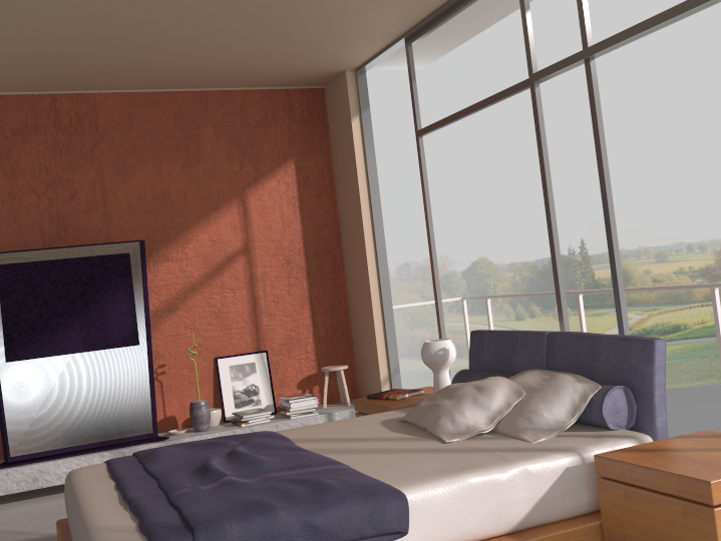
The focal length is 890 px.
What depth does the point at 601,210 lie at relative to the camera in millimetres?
23324

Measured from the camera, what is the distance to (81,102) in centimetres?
742

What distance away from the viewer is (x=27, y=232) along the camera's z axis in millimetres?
7218

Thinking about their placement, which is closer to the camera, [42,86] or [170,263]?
[42,86]

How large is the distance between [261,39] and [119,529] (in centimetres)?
418

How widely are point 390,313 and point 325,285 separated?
0.76m

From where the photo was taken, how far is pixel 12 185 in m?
7.19

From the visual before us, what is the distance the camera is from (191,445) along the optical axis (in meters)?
4.61

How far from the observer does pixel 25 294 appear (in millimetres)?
6805

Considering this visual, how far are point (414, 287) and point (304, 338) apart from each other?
17139 millimetres

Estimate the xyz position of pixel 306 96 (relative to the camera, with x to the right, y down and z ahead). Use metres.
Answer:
(-0.50, -1.60, 8.12)

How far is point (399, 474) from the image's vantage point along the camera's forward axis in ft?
11.4

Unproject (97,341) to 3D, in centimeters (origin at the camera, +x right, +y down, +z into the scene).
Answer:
(-202, 54, 695)

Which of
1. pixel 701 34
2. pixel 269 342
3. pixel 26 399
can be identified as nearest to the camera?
pixel 26 399

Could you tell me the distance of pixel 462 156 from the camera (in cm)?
2448

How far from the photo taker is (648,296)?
75.5 ft

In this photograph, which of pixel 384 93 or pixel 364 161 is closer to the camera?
pixel 364 161

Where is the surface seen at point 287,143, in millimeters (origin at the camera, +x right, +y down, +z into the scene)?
(-660, -1147, 8025)

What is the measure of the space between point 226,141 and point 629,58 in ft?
58.5

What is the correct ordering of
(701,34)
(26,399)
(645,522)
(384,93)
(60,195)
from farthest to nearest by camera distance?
1. (384,93)
2. (701,34)
3. (60,195)
4. (26,399)
5. (645,522)

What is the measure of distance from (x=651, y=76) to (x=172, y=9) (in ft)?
64.5

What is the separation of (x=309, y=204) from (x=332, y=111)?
87cm

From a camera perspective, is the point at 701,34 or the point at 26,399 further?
the point at 701,34
